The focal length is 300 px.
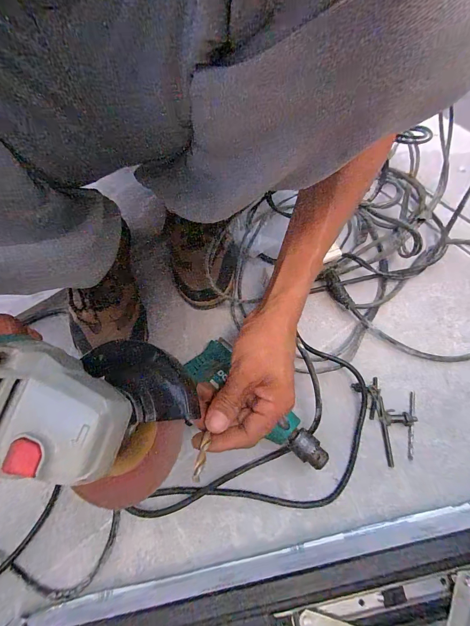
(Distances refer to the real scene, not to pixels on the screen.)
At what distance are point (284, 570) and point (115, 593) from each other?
17.3cm

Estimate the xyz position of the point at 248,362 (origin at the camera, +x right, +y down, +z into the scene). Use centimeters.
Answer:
(1.1, 3.8, 23.2)

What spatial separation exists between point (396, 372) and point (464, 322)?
13.4 cm

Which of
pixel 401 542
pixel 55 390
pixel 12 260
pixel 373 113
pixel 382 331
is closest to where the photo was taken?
pixel 373 113

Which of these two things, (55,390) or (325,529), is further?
(325,529)

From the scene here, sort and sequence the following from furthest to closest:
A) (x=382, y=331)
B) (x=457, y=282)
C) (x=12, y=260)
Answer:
(x=457, y=282) → (x=382, y=331) → (x=12, y=260)

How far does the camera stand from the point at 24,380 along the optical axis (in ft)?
0.515

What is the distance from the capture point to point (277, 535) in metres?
0.324

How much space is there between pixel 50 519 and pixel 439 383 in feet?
1.623

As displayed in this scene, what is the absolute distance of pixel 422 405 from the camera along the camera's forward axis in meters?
0.372

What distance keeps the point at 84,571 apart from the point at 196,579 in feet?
0.388

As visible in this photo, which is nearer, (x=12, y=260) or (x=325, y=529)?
(x=12, y=260)

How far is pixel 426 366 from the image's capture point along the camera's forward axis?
1.297ft

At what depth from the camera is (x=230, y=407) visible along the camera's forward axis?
0.776 ft

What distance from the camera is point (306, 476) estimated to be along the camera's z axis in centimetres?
34.5

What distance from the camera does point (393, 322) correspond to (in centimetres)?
42.6

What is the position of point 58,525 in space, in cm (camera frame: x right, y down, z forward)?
(-19.7, 23.7, 33.3)

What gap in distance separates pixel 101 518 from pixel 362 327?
15.66 inches

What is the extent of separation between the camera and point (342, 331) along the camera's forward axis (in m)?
0.424

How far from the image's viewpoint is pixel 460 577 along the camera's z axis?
10.53 inches

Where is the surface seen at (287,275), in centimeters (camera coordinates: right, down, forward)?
(4.6, -3.3, 26.3)

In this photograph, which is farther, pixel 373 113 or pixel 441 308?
pixel 441 308

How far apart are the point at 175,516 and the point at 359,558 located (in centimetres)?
19.4
